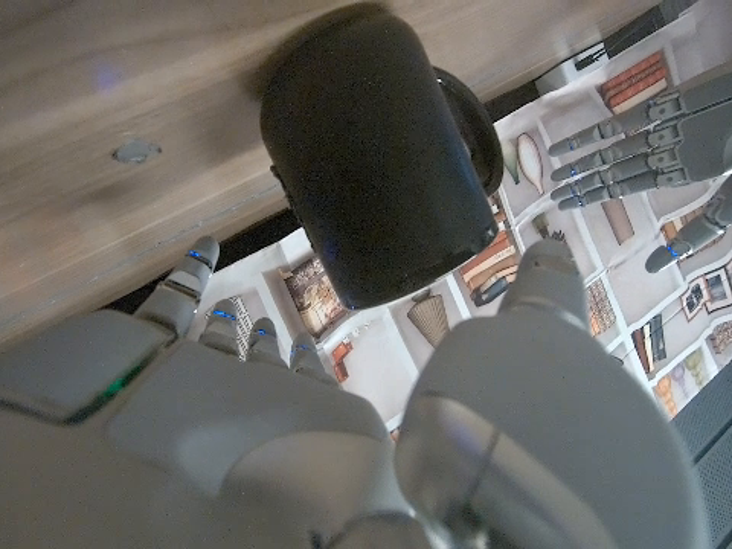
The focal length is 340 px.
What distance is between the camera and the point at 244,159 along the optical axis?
23.5 centimetres

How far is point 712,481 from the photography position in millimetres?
1423

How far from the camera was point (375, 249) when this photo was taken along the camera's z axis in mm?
150

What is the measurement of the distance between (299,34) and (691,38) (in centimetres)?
127.5

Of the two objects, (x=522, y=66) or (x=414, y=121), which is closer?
(x=414, y=121)

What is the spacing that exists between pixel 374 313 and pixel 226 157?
18.38 inches

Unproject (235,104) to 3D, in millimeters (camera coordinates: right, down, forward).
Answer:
(-63, -75, 157)

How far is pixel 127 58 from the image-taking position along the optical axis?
0.095 meters

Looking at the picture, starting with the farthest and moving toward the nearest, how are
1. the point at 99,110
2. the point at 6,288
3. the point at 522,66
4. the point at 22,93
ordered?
the point at 522,66
the point at 6,288
the point at 99,110
the point at 22,93

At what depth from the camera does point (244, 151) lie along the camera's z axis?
221mm

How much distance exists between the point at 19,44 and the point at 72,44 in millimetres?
11

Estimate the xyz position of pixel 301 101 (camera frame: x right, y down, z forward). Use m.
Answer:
(-0.028, -0.068, 0.144)

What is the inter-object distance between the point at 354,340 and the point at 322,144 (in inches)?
20.14

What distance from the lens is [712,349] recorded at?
96.7cm

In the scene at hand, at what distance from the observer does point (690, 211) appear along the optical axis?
95.5 cm

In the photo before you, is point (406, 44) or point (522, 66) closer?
point (406, 44)

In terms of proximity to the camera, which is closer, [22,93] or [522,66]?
[22,93]

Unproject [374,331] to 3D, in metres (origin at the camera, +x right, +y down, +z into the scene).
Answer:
(0.013, 0.101, 0.644)

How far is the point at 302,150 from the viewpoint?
0.491 ft

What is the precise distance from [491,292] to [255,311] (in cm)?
48.0

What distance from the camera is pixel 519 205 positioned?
763 millimetres

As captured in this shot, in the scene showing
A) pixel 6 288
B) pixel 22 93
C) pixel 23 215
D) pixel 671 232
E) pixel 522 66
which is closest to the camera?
pixel 22 93
